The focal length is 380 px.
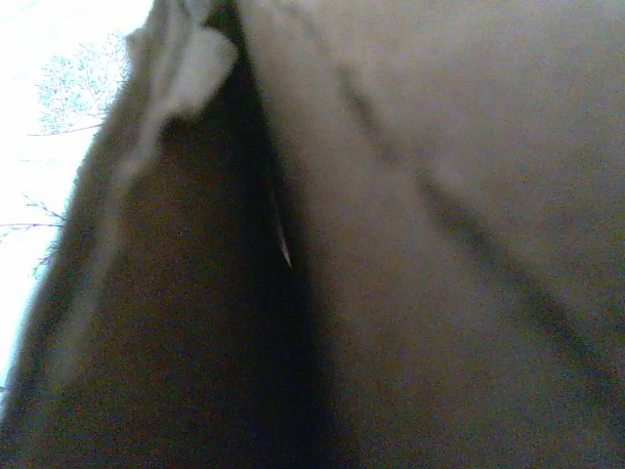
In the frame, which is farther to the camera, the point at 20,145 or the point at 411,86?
the point at 411,86

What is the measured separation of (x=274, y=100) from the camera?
0.185 meters

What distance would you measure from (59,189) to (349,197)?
126 mm

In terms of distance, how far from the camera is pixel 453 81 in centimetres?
19.6

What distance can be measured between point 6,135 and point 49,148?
19 mm

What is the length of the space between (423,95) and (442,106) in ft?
0.038

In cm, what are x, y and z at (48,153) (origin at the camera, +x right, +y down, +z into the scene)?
(-11.5, -3.5, 16.2)

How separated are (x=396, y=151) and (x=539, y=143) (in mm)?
73

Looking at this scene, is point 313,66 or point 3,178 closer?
point 3,178

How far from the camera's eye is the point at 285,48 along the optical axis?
0.191 metres

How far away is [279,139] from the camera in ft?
0.586

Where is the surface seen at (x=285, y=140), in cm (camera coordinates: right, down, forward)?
(-1.4, -4.5, 17.9)

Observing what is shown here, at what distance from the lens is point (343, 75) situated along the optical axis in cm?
19.4

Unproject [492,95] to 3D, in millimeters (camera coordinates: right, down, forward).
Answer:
(91, -72, 195)

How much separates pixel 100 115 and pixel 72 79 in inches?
0.84

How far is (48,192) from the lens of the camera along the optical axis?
0.160 meters

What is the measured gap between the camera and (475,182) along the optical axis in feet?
0.606

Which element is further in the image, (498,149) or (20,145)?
(498,149)

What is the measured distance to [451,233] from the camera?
0.180m

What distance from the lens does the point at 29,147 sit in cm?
16.2

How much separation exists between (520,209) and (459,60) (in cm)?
8.4
